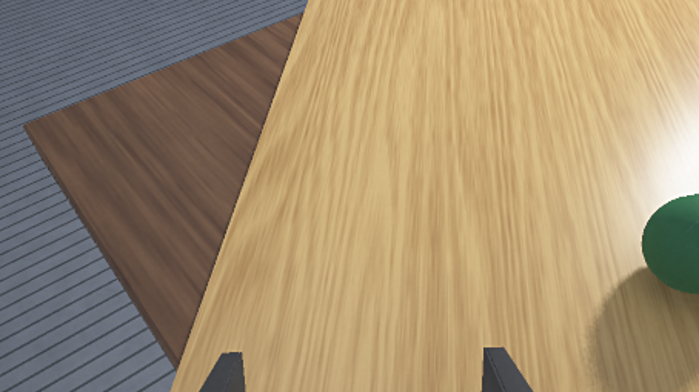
1. offset fingertips→the spot at (x=633, y=186), gripper frame, all three axes
12.6 cm to the right / 2.4 cm up / 12.0 cm forward
2. What left-right shift would put the TCP in line with the spot at (x=145, y=180)?
10.7 cm to the left
3. Do we move right or left to line up with the spot at (x=525, y=116)?
right
4. how much up/down does the arm need to go, in the gripper's own frame, to face the spot at (x=145, y=180) straight on
2.2 cm up
5. Tell me how much farther the gripper must advance to line up with the spot at (x=145, y=180).
~14.2 cm
6. Quick check: fingertips to the spot at (x=525, y=116), along the approach axis, how far?
~17.1 cm
